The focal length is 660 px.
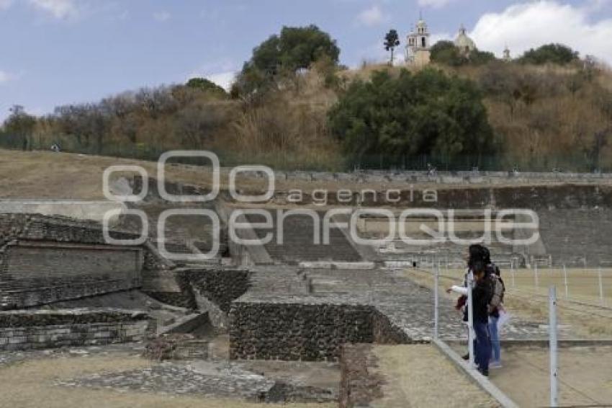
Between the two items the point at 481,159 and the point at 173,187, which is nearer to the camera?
the point at 173,187

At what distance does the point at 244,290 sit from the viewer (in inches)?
781

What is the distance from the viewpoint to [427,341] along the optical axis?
8.64 meters

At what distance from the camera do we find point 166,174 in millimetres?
42844

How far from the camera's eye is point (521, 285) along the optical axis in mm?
20156

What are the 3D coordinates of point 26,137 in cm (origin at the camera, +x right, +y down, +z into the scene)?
(-2131, -507, 5022)

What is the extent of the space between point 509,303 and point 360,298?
3408 millimetres

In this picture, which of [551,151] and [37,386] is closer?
[37,386]

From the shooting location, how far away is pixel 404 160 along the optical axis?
5006 centimetres

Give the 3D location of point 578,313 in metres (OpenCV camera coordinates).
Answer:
(5.05, 2.02, 12.20)

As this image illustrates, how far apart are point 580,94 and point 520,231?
3883 cm

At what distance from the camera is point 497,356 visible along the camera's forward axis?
7305mm

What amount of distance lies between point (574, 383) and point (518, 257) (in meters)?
26.1

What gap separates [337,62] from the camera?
76.6 meters

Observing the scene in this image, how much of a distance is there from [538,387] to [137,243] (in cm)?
1452

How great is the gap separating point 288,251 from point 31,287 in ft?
57.9

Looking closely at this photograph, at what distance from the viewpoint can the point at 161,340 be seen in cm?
999

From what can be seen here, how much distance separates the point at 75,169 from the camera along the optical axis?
1588 inches

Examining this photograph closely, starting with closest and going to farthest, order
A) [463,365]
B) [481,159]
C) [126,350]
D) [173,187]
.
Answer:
[463,365] < [126,350] < [173,187] < [481,159]

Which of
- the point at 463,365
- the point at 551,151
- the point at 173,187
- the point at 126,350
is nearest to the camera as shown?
the point at 463,365

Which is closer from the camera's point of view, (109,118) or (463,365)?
(463,365)

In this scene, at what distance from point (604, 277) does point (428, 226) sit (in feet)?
41.2

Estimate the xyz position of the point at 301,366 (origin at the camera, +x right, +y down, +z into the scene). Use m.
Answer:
(-0.09, 2.97, 12.07)
